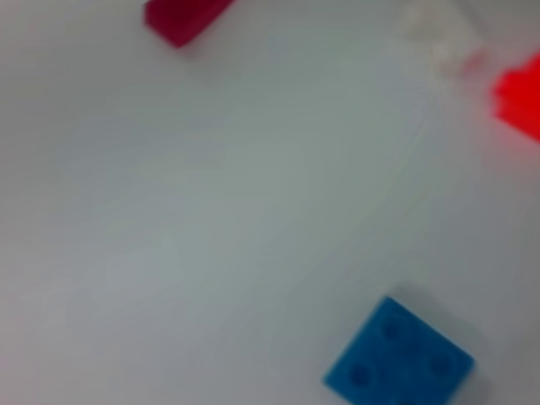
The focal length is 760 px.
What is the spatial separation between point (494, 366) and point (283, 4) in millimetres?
130

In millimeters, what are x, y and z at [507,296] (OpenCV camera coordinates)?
(70, 28, 226)

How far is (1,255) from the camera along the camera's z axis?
23.4 cm

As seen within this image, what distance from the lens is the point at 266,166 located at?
0.778 feet

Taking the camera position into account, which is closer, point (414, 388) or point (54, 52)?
point (414, 388)

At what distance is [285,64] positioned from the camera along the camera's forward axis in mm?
244

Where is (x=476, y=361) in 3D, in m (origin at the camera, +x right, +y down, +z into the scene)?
(0.059, 0.046, 0.222)

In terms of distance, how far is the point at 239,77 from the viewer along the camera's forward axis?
9.61 inches

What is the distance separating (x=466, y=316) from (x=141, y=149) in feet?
0.36

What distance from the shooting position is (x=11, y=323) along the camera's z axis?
229 mm

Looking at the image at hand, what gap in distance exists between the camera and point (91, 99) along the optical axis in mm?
244

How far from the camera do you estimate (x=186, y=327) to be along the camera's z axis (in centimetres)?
22.7

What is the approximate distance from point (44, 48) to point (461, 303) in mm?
154

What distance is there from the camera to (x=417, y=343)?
216mm

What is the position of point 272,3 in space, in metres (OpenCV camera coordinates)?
(0.001, -0.066, 0.249)

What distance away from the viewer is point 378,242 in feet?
0.76

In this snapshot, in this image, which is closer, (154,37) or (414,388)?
(414,388)

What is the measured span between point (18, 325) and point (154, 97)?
81mm

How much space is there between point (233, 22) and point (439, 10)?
2.60 inches

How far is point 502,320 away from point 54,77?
15.8 centimetres
